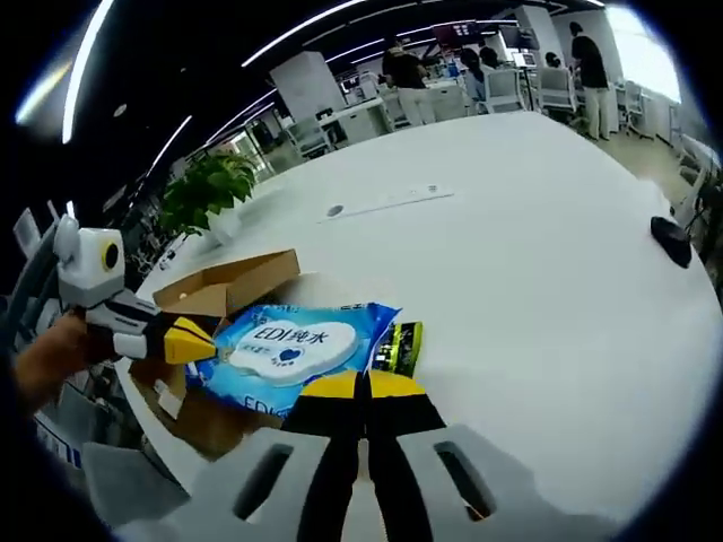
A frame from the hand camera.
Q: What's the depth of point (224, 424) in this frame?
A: about 19.2 cm
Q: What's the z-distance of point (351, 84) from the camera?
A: about 447.6 cm
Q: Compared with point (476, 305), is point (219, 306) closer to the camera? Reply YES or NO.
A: NO
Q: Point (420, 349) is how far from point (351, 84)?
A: about 617.0 cm
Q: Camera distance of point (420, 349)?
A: about 21.8 cm
